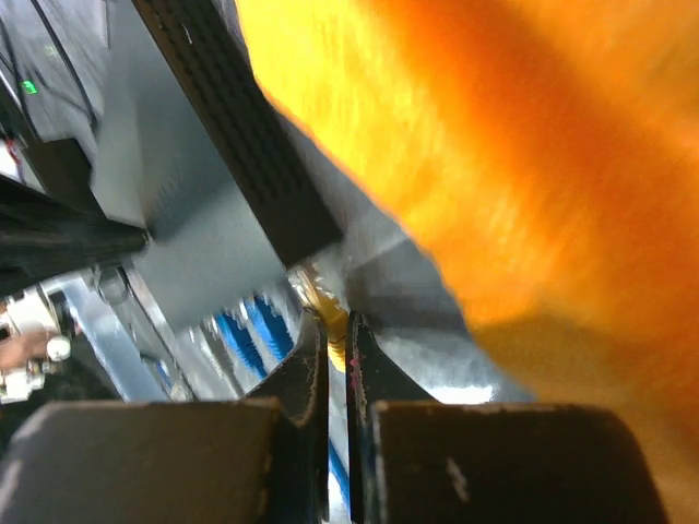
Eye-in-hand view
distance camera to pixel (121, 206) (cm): 22
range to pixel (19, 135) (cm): 41
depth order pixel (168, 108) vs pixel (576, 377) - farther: pixel (168, 108)
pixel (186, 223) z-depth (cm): 17
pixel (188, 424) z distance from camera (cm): 3
